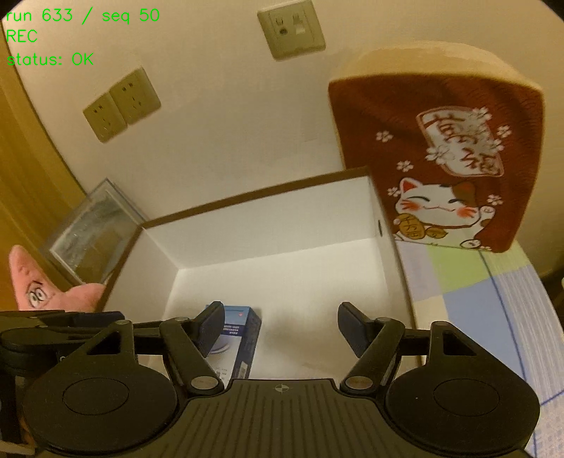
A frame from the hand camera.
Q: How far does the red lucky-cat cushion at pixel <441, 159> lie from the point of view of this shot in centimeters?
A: 23.0 centimetres.
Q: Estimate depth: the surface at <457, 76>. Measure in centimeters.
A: 15.6 centimetres.
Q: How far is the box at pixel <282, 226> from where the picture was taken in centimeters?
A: 35.2 centimetres.
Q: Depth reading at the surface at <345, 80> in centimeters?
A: 21.7 centimetres.
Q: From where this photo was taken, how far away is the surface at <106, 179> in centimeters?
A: 47.4 centimetres.
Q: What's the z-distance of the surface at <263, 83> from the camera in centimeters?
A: 36.9 centimetres.
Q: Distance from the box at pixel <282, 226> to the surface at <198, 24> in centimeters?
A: 35.3 centimetres.
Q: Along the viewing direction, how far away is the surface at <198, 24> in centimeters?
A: 29.2 centimetres.
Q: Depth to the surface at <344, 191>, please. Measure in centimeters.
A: 30.2 centimetres.
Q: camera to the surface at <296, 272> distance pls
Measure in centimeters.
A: 36.2 centimetres.
